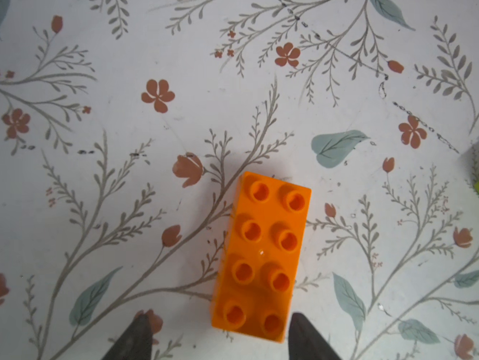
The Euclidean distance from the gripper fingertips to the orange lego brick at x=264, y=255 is 3.0 centimetres.
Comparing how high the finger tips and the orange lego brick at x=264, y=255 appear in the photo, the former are lower.
